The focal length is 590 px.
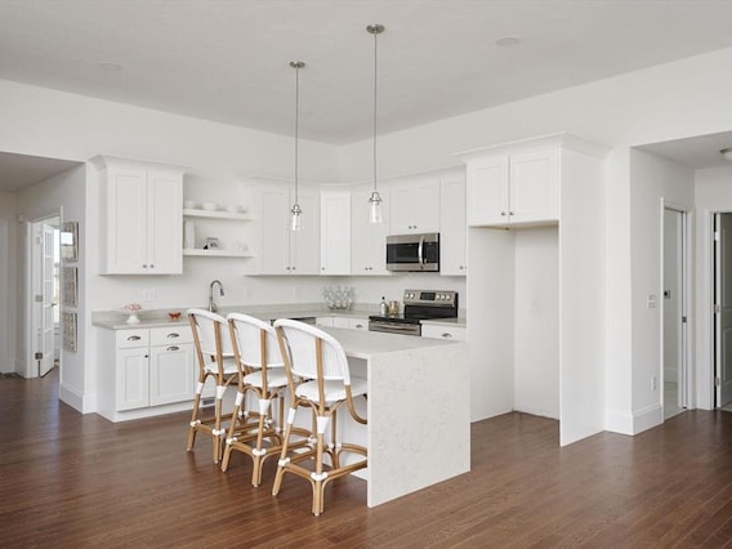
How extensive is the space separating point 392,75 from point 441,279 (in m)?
2.22

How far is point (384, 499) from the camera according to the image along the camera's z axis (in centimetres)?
327

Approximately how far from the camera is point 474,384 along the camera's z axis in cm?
512

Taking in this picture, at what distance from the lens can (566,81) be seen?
4968mm

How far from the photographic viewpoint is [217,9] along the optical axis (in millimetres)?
3609

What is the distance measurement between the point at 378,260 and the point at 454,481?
316 centimetres

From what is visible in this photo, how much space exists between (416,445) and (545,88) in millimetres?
3366

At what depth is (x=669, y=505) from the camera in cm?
329

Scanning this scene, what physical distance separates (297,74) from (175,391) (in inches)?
119

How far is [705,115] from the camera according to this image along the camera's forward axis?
14.4 feet

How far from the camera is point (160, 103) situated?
5560 mm

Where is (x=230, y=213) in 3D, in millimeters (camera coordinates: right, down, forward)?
(-1416, -637, 6072)

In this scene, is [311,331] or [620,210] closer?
[311,331]

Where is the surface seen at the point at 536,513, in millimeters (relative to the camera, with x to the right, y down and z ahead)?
(922, 1291, 3179)

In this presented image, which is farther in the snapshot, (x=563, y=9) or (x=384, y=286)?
(x=384, y=286)

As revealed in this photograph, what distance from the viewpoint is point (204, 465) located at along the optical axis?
389cm

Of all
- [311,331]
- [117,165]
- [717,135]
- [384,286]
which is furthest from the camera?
[384,286]

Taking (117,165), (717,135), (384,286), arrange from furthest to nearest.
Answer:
(384,286) → (117,165) → (717,135)

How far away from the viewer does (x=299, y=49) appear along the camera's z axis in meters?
4.27

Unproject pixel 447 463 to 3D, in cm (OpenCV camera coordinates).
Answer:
(51, 118, 366)

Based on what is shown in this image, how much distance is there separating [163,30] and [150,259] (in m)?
2.21

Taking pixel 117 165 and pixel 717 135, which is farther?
pixel 117 165

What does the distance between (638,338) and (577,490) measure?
70.5 inches
